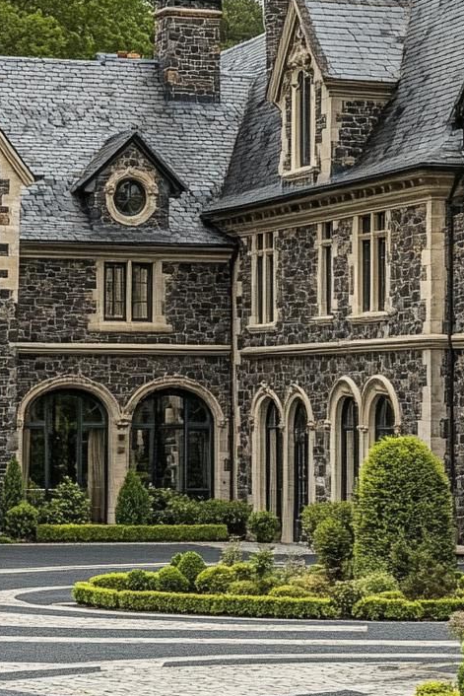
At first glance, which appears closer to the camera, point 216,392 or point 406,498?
point 406,498

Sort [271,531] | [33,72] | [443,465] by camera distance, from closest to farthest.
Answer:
[443,465] < [271,531] < [33,72]

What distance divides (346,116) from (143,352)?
7.74 m

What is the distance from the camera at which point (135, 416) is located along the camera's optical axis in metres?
41.2

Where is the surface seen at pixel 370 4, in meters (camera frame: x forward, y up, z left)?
(37.26, 6.47, -2.62)

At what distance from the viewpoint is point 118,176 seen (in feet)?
134

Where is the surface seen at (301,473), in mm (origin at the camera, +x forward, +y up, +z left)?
(37691, -2390, -1330)

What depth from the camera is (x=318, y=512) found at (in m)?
32.8

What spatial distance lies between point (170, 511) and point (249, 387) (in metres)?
3.01

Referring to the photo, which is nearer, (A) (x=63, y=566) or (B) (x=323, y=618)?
(B) (x=323, y=618)

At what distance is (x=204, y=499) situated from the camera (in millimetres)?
41353

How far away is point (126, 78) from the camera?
44.1 metres

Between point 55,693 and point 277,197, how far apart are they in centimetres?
2067

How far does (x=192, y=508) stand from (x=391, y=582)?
573 inches

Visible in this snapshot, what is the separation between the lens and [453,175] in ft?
105

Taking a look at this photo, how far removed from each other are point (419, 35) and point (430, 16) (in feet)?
1.66

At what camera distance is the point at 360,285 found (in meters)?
35.1

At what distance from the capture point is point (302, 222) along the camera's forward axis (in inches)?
1473

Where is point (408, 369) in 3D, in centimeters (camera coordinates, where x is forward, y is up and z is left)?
(3310, -35, -295)

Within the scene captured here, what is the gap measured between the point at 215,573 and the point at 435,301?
8.19 m

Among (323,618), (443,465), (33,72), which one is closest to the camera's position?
(323,618)

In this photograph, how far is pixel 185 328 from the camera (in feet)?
135

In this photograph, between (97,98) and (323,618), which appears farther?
(97,98)
